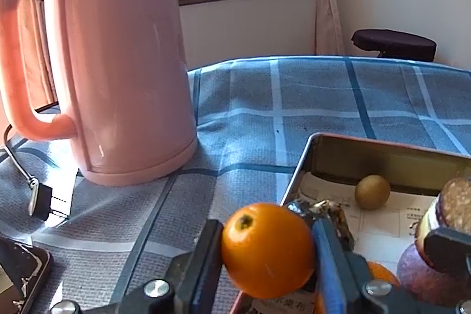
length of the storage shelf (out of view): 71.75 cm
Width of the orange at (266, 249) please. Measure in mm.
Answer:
roughly 31 millimeters
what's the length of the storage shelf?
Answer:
71.75 cm
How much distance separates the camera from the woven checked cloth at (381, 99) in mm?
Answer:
roughly 380 millimeters
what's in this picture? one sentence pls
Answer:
A gripper is holding an orange fruit over a table with a blue checked cloth, with a pink jug-like container on the left and a metal tray of assorted items on the right.
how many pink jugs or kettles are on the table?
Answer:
There is one.
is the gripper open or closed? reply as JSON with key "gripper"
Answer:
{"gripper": "closed"}
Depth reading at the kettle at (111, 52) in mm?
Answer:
roughly 227 millimeters
